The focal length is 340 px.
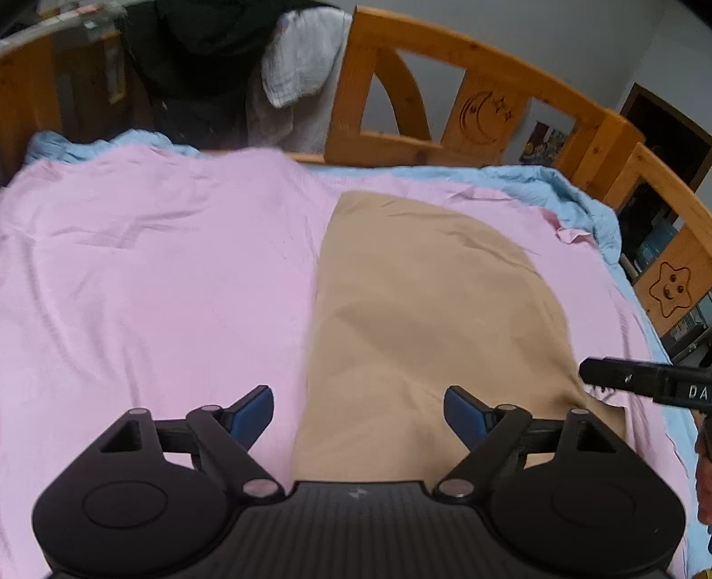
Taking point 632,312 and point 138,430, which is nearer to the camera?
point 138,430

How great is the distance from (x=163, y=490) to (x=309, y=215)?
13.39 inches

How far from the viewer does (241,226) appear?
33.1 cm

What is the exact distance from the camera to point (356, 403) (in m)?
0.181

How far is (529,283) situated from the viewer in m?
0.264

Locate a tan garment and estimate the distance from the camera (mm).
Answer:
(428, 313), 230 mm

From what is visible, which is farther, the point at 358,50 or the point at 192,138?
the point at 192,138

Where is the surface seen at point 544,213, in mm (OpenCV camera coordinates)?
(336, -141, 524)

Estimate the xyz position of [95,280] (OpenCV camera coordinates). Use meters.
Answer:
(-0.237, -0.012, 0.237)

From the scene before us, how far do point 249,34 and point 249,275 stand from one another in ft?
1.947

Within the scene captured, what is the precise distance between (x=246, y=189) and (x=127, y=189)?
14.7 cm

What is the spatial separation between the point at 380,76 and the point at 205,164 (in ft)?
2.092

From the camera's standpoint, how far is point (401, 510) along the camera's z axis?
0.167ft

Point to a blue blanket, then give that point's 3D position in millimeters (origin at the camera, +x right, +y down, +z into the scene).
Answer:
(581, 201), at (427, -176, 519)

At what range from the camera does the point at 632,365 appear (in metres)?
0.199

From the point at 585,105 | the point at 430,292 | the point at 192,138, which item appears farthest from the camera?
the point at 192,138

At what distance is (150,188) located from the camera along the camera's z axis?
32.0cm

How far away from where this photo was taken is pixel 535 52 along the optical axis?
65.50 inches

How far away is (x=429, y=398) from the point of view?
0.652 ft

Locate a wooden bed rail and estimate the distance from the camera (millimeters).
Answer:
(468, 79), 435 millimeters
